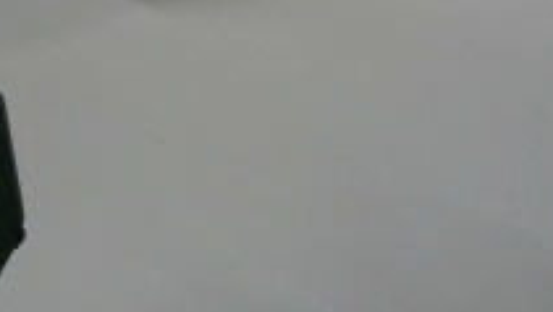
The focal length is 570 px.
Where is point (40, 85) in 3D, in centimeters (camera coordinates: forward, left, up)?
(26.9, 11.3, 3.4)

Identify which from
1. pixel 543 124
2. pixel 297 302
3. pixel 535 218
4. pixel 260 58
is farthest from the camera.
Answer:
pixel 260 58

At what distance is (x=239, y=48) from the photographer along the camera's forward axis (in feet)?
0.956

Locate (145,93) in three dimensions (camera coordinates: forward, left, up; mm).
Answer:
(260, 60, 29)

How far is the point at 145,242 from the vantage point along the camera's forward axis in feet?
0.620

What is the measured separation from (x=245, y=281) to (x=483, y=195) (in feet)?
0.289

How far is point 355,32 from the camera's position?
30.0 cm

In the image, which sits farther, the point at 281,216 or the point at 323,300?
the point at 281,216

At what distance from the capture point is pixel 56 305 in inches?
6.70

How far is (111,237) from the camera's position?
19.1cm

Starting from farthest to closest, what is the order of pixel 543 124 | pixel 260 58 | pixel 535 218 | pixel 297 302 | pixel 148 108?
pixel 260 58 > pixel 148 108 > pixel 543 124 > pixel 535 218 > pixel 297 302

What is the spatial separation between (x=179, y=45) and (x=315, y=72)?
76 mm

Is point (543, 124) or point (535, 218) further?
point (543, 124)

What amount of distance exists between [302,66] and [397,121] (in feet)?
0.200

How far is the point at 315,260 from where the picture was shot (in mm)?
180

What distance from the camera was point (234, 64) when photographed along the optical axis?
27.9 centimetres

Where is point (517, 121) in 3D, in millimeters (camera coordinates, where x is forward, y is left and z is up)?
(232, -97, 14)

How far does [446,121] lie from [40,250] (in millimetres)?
161

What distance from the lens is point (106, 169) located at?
21.9 centimetres

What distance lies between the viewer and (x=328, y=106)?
0.247 metres

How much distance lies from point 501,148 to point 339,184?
66 mm

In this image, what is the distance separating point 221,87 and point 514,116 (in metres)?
0.127

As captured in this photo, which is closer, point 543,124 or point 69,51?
point 543,124
